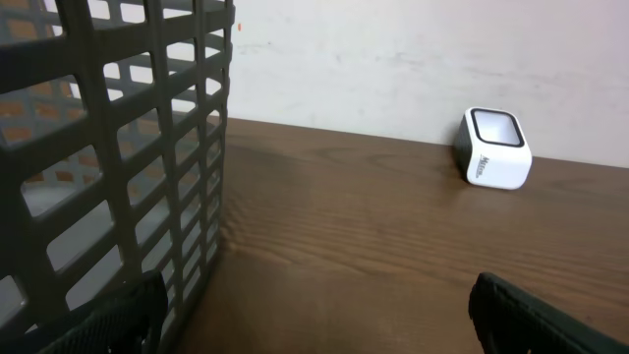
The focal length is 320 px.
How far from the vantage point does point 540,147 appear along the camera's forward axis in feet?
1.965

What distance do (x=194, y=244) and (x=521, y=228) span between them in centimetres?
39.9

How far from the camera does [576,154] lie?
0.601 m

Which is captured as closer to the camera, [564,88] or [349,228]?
[349,228]

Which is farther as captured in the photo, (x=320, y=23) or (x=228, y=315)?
(x=320, y=23)

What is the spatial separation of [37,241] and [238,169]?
0.369 m

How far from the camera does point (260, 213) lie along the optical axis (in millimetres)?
380

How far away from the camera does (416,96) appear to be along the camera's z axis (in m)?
0.567

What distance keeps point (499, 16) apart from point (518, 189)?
270 mm

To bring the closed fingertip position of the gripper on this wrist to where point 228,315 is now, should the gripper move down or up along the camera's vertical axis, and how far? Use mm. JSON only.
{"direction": "down", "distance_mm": 80}

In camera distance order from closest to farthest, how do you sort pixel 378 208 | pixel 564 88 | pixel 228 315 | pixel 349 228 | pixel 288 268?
pixel 228 315 → pixel 288 268 → pixel 349 228 → pixel 378 208 → pixel 564 88

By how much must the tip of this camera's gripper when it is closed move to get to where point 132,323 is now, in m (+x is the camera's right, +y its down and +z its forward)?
(-0.046, 0.004, -0.014)

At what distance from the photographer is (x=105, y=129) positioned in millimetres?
106

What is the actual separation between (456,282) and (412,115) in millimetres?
345

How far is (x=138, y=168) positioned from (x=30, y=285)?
0.052 metres

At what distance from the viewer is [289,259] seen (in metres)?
0.324

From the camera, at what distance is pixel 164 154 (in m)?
0.146

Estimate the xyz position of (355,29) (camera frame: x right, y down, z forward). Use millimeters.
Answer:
(63, -242, 518)

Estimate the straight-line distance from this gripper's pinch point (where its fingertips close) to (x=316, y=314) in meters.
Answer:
0.197

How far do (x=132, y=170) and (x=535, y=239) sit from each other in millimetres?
445

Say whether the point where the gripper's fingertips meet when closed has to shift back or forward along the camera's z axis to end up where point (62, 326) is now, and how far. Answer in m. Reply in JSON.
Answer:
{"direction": "back", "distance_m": 0.032}

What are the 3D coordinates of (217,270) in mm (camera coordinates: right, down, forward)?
(-93, 88, 301)

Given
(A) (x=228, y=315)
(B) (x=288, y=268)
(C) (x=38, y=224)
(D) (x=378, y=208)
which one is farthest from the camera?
(D) (x=378, y=208)

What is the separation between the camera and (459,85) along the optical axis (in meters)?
0.550

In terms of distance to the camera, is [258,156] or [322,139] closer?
[258,156]

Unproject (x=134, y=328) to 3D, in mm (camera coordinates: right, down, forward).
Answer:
(-48, 40, 83)

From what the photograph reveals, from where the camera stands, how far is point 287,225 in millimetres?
366
